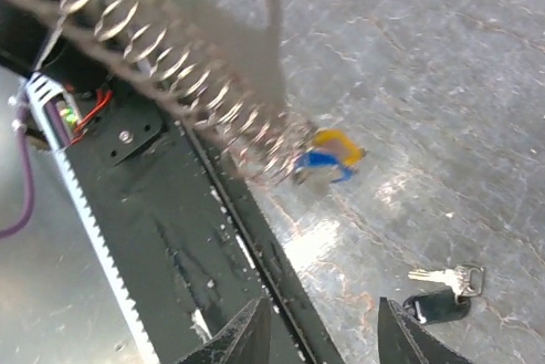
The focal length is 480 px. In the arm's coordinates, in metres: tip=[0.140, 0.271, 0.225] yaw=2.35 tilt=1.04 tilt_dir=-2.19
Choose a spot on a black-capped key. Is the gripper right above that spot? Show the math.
Black-capped key: at (433, 308)
Going straight down, the gripper lands at: (405, 314)
Offset right in the picture ≈ 0.020 m
Offset up in the picture ≈ 0.004 m
Picture right, in the arm's axes = (cos(yaw), sin(yaw)) = (cos(2.35), sin(2.35)) = (-0.703, 0.711)
Picture up, in the arm's axes = (-sin(yaw), cos(yaw)) = (-0.711, -0.703)
Move = offset right × picture right + offset up × picture up = 0.020 × (-0.703, 0.711) + 0.004 × (-0.711, -0.703) = (-0.017, 0.011) m
Target = tip + move = (0.140, 0.271) + (-0.017, 0.011) = (0.123, 0.282) m
Distance to move = √((-0.017)² + 0.011²) = 0.02025 m
Lined up (within 0.02 m)? 0.02025 ≥ 0.02, so no
